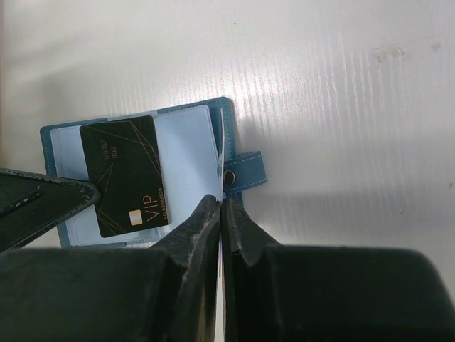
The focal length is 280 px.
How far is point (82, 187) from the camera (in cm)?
20.1
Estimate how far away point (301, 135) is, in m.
0.18
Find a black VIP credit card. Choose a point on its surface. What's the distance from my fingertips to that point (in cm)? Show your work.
Where the fingertips would meet: at (221, 204), depth ≈ 14.9 cm
Black VIP credit card: at (121, 149), depth ≈ 20.6 cm
Ahead = object depth - fingertip depth = 20.6 - 14.9 = 5.7 cm
Right of the fingertips ≈ -7.5 cm
Down from the fingertips ≈ -3.3 cm
Straight-line distance = √(ahead² + right² + down²) = √(5.7² + (-7.5)² + (-3.3)²) = 10.0 cm
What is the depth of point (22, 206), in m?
0.18
